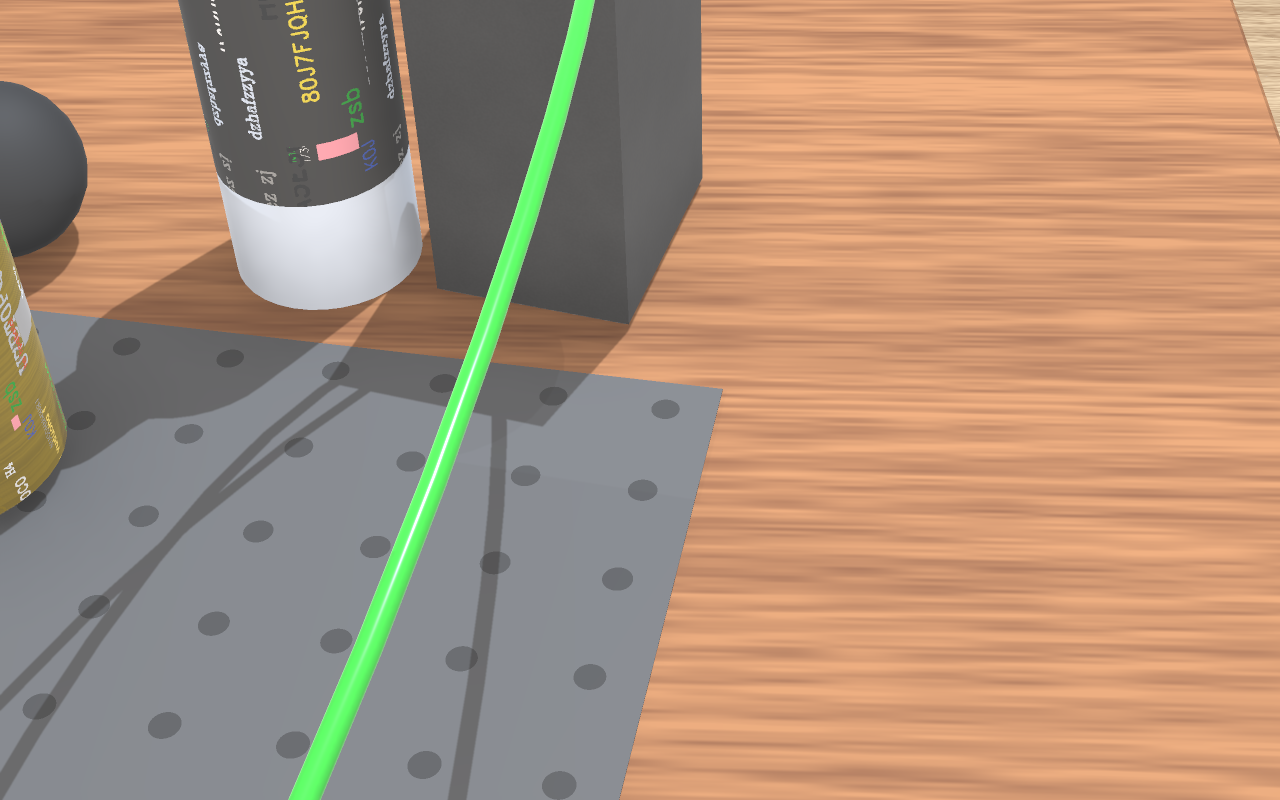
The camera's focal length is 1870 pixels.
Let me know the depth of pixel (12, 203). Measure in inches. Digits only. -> 22.7
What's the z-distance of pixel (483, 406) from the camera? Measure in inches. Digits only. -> 21.6
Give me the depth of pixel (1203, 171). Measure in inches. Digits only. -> 24.6
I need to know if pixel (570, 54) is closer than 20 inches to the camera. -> Yes.
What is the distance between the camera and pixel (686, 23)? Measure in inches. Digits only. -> 22.5
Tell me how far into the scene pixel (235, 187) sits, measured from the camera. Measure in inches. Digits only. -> 22.2
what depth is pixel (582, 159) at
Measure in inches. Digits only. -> 21.1
